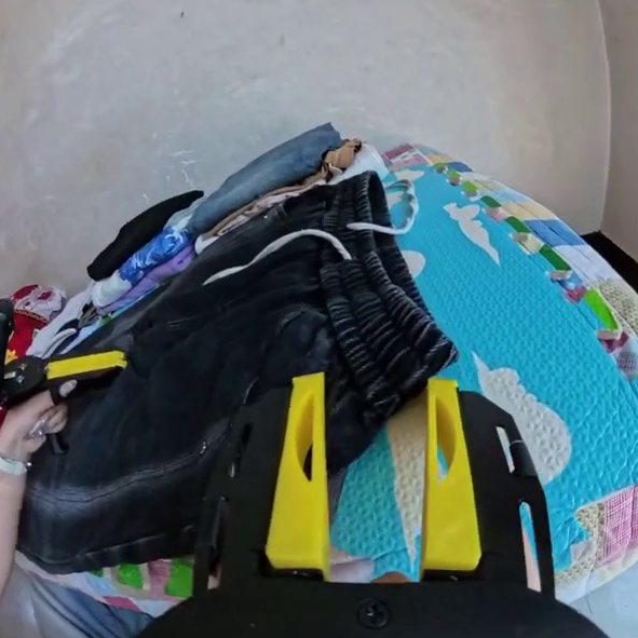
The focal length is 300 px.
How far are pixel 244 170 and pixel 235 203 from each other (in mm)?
287

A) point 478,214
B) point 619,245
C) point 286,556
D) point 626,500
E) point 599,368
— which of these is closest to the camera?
point 286,556

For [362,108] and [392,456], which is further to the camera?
[362,108]

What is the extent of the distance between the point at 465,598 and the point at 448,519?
0.022m

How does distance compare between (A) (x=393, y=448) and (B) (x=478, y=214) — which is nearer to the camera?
(A) (x=393, y=448)

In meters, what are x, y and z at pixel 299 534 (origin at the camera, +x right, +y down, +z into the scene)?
(-0.006, 0.048, 0.057)

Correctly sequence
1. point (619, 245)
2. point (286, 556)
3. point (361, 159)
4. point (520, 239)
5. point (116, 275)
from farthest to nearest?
point (619, 245) > point (116, 275) > point (361, 159) > point (520, 239) > point (286, 556)

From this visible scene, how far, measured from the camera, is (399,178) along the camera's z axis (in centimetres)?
74.0

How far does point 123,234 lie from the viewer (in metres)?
1.077

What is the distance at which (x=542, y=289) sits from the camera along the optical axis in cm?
27.7

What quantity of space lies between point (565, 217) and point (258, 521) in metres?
1.894

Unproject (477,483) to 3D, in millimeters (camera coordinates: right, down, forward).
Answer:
(40, 41, 62)

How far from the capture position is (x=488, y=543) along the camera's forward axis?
4.7cm

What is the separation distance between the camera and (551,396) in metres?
0.191

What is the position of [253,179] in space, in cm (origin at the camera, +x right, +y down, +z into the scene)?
(-19.8, -40.4, 85.0)

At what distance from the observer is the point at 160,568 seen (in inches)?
8.63

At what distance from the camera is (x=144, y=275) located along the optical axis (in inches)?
37.26

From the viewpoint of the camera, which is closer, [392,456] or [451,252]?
[392,456]

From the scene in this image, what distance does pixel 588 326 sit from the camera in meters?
0.218

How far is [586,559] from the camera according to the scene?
4.04 inches

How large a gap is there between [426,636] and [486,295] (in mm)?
335

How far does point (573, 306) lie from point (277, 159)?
87.4 cm

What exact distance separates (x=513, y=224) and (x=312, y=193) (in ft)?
1.309
